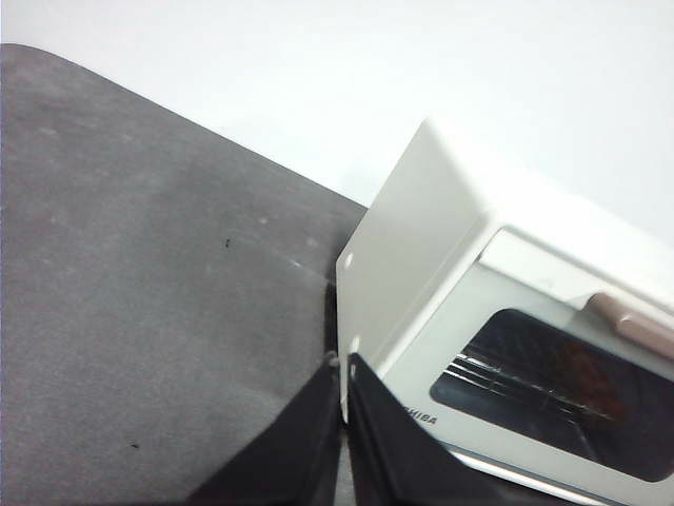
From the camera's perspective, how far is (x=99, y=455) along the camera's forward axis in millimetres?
258

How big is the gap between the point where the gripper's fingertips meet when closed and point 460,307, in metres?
0.164

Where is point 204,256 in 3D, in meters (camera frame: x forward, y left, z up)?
(0.447, 0.131, -0.003)

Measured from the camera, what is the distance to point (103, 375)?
0.297 metres

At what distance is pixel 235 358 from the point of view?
36.4 cm

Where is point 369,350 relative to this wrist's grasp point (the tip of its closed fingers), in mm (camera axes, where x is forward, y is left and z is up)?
(194, -17, -39)

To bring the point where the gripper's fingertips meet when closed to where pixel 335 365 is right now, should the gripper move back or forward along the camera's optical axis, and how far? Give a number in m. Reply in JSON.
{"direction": "back", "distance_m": 0.020}

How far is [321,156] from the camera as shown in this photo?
0.716 metres

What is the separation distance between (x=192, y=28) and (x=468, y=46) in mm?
363

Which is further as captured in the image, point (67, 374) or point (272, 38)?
point (272, 38)

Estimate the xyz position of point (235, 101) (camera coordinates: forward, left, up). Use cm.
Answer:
(67.6, 15.4, 21.4)

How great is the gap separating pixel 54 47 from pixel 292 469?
74.9 centimetres

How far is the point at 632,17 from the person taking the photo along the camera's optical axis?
0.618 metres

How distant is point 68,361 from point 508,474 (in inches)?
12.47

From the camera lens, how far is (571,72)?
65.3cm

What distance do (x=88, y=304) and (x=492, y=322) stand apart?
272 millimetres

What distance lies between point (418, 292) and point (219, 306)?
0.615 ft

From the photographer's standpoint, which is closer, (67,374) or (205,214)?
(67,374)

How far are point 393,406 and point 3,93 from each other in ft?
1.923

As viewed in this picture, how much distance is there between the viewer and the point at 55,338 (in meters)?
0.301

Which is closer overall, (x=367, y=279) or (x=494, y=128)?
(x=367, y=279)

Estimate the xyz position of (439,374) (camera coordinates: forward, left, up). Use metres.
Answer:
(0.311, -0.061, -0.079)

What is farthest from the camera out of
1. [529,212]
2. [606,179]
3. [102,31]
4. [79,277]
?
[606,179]

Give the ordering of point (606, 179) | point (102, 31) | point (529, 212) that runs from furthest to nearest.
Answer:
point (606, 179)
point (102, 31)
point (529, 212)

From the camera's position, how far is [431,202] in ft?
1.083

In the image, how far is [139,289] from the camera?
1.219ft

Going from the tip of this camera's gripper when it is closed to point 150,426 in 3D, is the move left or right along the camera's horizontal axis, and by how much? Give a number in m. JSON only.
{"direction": "left", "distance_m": 0.116}
